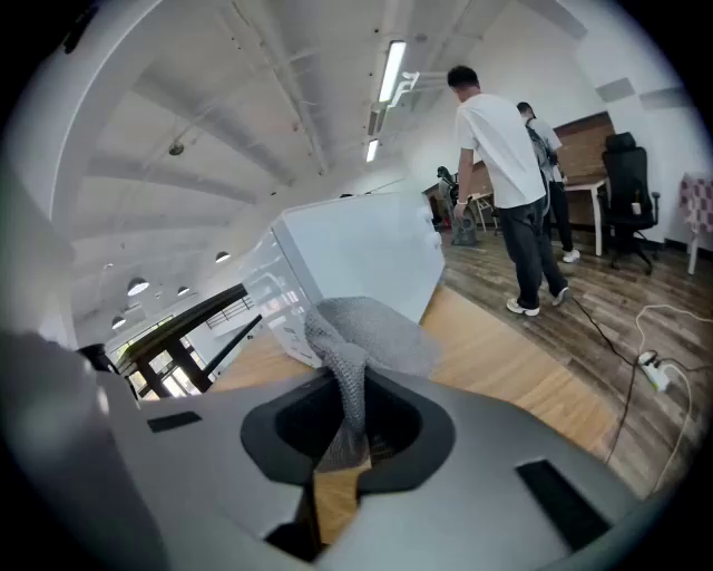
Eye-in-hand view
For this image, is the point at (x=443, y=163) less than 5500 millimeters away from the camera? Yes.
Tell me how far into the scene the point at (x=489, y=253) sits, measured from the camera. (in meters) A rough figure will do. I'd estimate 2.16 meters.
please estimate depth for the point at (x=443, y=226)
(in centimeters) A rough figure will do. 467 centimeters or so.
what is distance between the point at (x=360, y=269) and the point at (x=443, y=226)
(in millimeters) Around 5466 millimeters.
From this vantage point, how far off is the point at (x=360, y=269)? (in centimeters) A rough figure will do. The point at (x=360, y=269) sits about 21 centimeters away.
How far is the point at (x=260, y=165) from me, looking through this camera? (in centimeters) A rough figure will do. It's 329 centimeters away.
